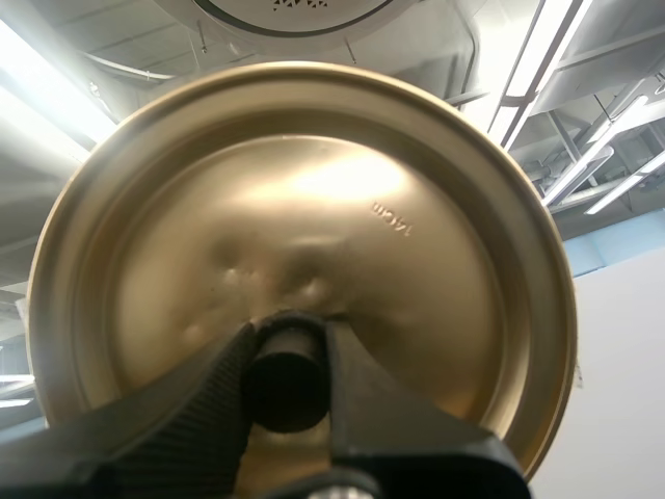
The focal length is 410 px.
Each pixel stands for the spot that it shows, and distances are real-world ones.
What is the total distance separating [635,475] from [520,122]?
7.165 ft

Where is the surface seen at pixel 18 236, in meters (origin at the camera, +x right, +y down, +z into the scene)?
(-2.062, -0.075, 2.563)

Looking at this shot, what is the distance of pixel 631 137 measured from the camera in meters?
4.511

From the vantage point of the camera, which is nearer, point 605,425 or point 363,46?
point 605,425

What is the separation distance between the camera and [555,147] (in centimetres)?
444.6

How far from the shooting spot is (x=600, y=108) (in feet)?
12.080

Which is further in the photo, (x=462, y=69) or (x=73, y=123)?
(x=462, y=69)

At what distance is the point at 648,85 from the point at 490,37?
1888mm

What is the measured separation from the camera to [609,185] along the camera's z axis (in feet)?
16.205

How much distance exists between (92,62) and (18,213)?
1.112 m

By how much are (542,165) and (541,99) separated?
274.6cm

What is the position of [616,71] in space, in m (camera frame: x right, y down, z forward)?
(1.582, -1.013, 2.285)

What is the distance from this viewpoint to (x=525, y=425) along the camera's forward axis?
13.3cm

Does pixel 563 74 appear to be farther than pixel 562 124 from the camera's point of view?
No

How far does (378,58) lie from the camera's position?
176.2cm

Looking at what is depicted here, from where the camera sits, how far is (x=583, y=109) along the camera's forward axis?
3.780 meters

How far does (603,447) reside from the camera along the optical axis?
1.365 ft

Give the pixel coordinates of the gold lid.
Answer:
(311, 207)
